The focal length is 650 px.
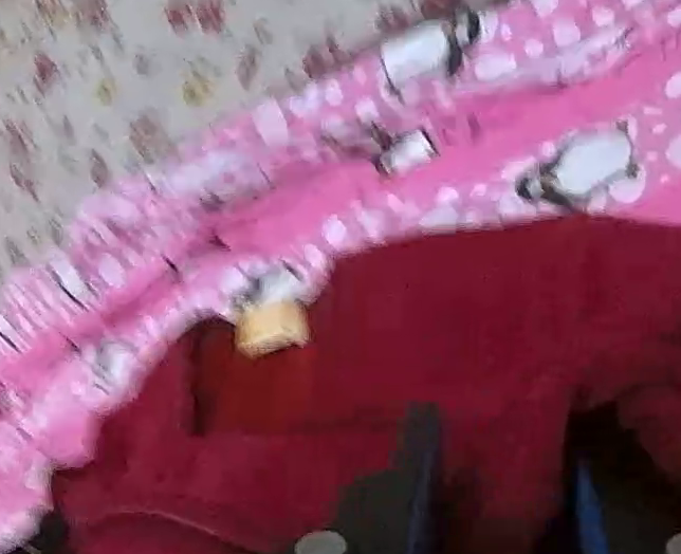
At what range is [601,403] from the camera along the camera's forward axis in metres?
0.101

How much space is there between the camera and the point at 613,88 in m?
0.240

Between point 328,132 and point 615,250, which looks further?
point 328,132

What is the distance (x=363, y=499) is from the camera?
0.094 m

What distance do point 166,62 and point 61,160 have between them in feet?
0.491

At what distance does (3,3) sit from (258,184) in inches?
12.27

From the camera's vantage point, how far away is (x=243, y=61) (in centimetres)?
34.9

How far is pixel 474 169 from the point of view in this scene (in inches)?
10.60

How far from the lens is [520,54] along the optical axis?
0.865 ft

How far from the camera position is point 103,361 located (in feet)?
1.569

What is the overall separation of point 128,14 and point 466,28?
0.828 ft

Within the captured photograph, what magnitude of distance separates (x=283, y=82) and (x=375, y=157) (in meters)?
0.067

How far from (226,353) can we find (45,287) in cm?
28.1

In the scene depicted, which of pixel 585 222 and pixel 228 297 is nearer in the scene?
pixel 585 222

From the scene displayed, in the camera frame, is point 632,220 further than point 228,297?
No

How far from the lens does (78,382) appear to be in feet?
1.641

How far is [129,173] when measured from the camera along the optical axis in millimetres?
420

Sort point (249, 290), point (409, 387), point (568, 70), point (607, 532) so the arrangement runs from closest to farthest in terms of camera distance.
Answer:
1. point (607, 532)
2. point (409, 387)
3. point (568, 70)
4. point (249, 290)

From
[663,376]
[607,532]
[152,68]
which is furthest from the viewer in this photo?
[152,68]

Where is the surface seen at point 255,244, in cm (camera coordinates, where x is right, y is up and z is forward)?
(-4.9, 1.8, 37.0)

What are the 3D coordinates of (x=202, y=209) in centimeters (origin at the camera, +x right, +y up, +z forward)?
(-8.2, 3.8, 37.6)

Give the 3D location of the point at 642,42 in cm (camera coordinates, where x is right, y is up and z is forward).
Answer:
(12.3, 10.0, 23.7)

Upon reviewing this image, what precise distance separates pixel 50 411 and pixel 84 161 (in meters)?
0.219
